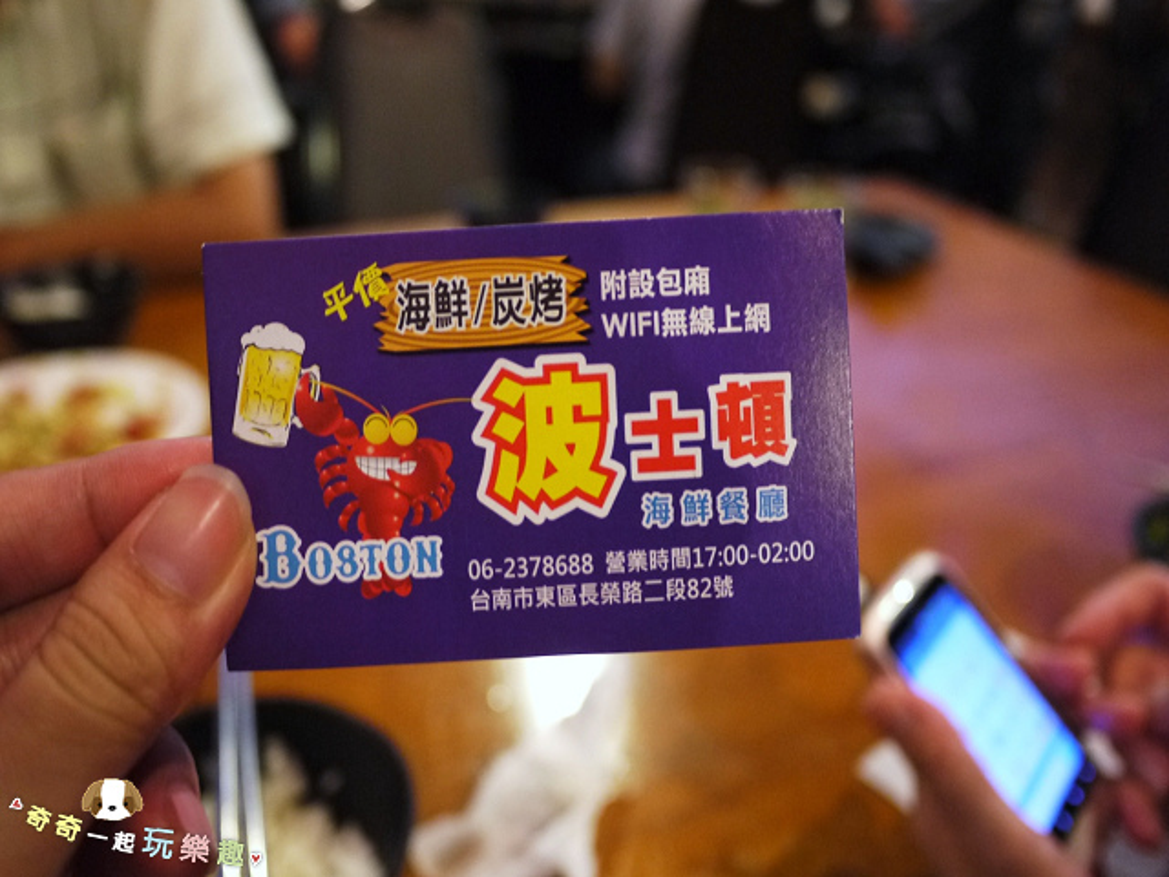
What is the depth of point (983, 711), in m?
0.396
